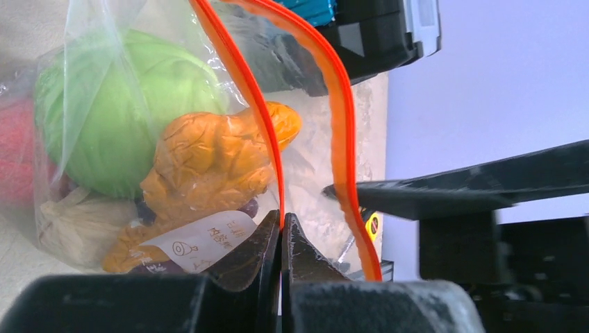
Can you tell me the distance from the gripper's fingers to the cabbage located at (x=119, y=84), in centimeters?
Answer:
11.6 centimeters.
